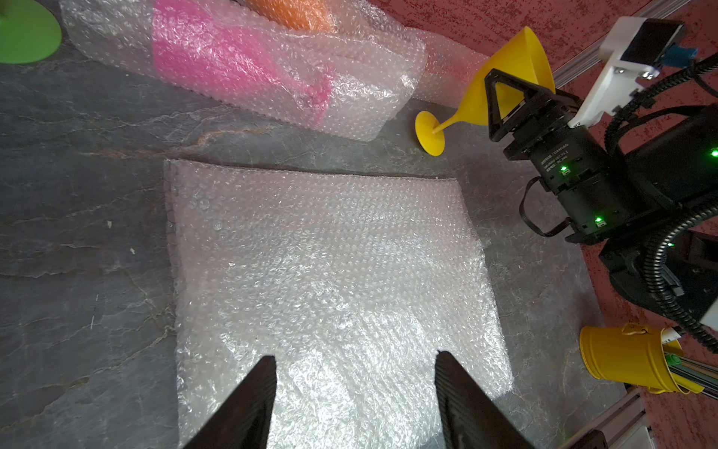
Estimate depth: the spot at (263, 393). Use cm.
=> 8.1 centimetres
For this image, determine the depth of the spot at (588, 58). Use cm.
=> 63.5 centimetres
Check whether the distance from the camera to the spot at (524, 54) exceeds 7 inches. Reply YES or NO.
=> YES
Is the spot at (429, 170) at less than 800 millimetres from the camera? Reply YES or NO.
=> YES
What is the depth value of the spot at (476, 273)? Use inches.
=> 15.6 inches
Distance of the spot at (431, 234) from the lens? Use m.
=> 0.370 metres
